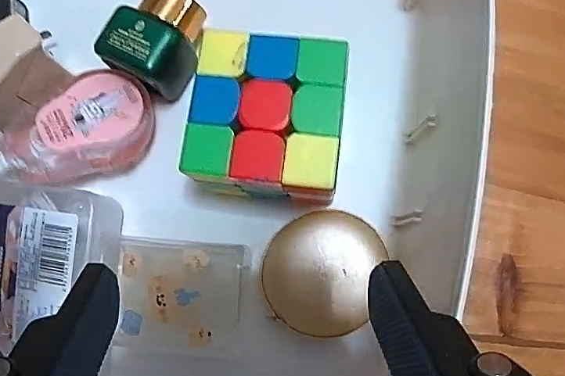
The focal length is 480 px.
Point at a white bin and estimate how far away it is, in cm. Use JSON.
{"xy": [473, 1], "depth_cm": 14.1}
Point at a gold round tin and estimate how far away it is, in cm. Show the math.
Location: (321, 270)
Endpoints: (298, 334), (342, 210)
Apparent span = sqrt((342 - 298)**2 + (334 - 210)**2) = 132 px
Actual span ~ 5.1 cm
Depth = focal length * actual span / apparent span = 480 * 5.1 / 132 = 18.5 cm
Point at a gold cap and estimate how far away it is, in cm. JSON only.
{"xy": [174, 8], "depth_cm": 20.0}
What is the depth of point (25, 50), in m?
0.176
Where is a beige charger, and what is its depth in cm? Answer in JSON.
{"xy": [8, 63], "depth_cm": 17.4}
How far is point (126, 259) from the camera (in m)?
0.181
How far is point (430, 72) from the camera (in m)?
0.186
